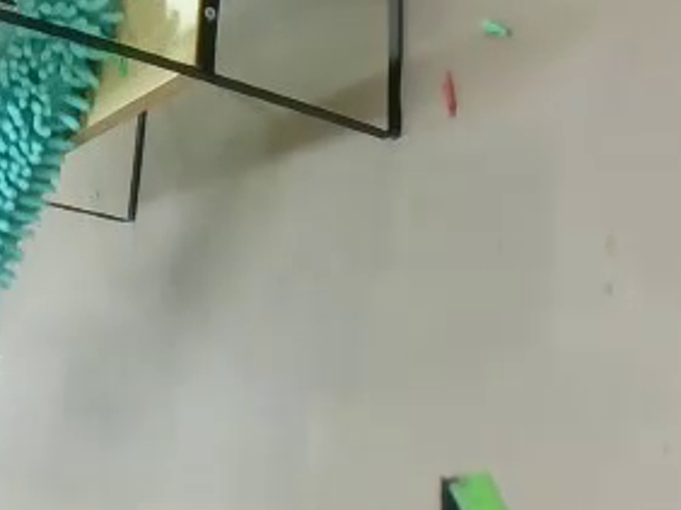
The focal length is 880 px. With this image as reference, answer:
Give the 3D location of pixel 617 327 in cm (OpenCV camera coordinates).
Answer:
(14.1, 3.6, 43.2)

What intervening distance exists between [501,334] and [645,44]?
177mm

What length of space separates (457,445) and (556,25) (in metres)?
0.245

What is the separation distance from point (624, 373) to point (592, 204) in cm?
9.3

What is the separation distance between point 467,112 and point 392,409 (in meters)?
0.189

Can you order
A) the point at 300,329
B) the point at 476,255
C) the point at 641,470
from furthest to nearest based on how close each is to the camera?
the point at 300,329, the point at 476,255, the point at 641,470

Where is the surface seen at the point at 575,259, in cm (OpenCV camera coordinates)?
(12.7, 0.2, 46.4)

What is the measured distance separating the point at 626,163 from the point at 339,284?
0.769 feet

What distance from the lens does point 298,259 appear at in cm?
65.4

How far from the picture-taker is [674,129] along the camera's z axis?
42.2 cm

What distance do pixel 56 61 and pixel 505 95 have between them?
0.915ft

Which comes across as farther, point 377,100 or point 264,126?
point 264,126

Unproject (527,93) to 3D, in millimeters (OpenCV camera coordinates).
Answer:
(109, -91, 496)

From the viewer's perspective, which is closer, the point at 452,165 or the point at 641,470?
the point at 641,470

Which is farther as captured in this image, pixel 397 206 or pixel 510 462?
pixel 397 206

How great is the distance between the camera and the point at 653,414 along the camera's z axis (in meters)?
0.400

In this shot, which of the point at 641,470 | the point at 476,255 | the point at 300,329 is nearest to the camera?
the point at 641,470

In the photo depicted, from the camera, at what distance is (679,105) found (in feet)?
1.375

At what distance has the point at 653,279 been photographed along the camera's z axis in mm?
417

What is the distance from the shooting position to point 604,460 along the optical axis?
418 millimetres

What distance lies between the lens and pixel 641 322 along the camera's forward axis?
42.0 cm

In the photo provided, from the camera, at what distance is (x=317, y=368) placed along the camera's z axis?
61.5 cm

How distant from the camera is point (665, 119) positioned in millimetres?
426
